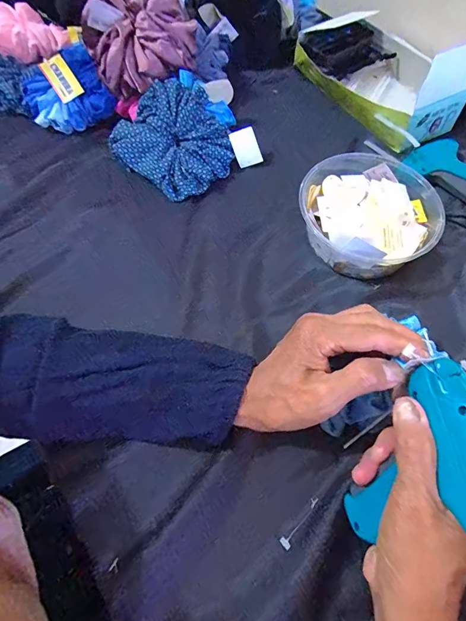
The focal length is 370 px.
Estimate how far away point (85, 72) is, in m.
0.447
